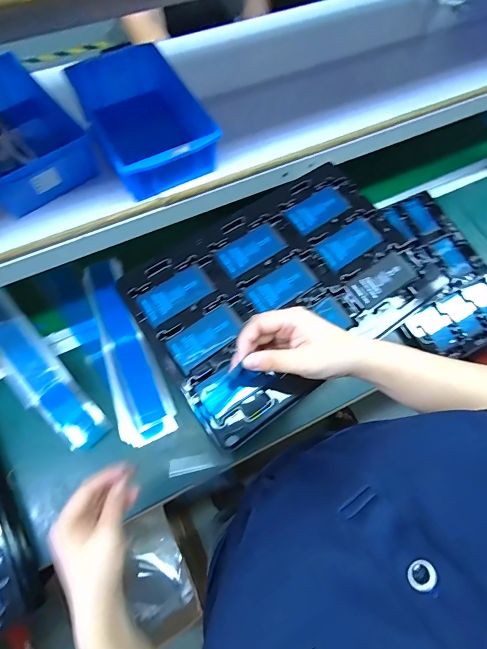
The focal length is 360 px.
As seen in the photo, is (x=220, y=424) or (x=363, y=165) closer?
(x=220, y=424)

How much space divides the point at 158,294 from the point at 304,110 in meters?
0.511

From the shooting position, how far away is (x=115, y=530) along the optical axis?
0.354 metres

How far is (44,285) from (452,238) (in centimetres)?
79.1

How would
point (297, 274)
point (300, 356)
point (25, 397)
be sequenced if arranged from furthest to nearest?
point (25, 397) → point (297, 274) → point (300, 356)

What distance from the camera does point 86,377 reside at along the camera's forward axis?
602 millimetres

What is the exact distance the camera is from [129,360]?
62.4cm

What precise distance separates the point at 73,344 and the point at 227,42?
594 mm

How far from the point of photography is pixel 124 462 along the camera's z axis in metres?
0.566

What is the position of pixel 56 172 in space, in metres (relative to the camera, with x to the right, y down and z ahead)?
(-0.231, -0.188, 0.445)

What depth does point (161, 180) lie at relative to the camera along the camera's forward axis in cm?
46.0

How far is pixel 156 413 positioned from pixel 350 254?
0.392 metres

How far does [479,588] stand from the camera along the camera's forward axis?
0.490 feet

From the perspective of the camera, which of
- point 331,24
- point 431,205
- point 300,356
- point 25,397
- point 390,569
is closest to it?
point 390,569

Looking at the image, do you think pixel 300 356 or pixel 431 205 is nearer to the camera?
pixel 300 356

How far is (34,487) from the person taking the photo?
55.3 centimetres

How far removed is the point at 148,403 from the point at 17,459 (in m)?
0.219

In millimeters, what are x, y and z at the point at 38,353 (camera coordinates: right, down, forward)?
(-341, 48, 599)

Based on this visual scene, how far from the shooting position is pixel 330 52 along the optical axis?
0.688 metres

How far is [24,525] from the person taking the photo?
538 mm

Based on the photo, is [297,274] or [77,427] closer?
[297,274]

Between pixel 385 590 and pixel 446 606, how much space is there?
27mm

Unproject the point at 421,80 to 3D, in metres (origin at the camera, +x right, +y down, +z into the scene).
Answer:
(0.330, -0.451, 0.665)
